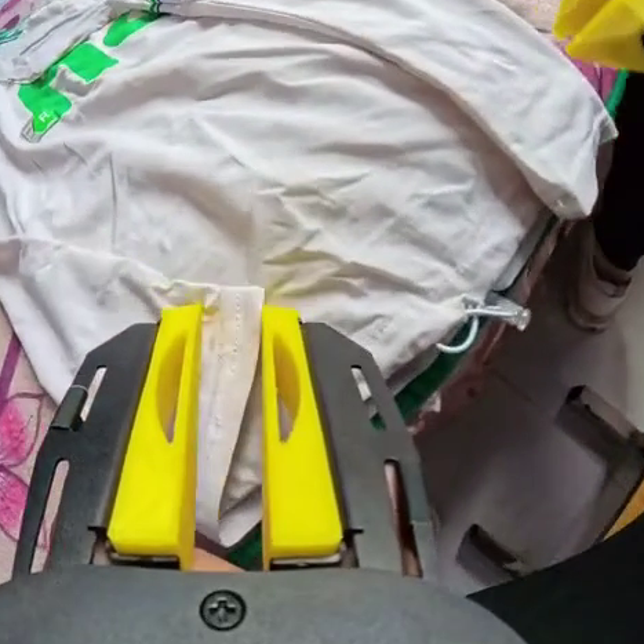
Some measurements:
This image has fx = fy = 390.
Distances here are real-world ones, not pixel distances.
[request] How long would a straight line from the spot at [242, 535] to the spot at [559, 174] be?
[reply] 268 mm
[request] How long would a straight line from the spot at [10, 611] to the spot at [40, 327] be?
[reply] 255 mm
[request] How long would a straight line from the spot at [175, 108] to the spot at [563, 137] be?
[reply] 260 mm
[request] what is distance of the spot at [559, 174] to the camera
[reply] 188 mm
[request] In this image, is the spot at [242, 535] over 400 mm away from the camera? (Y/N)
[reply] N
[request] From the camera, how far is the spot at [563, 137]?
[reply] 192 mm
[request] The spot at [175, 108] is how far from the camera?
[reply] 247 mm
[request] The spot at [40, 327] closer than 510 mm to the lens? (Y/N)
[reply] Y
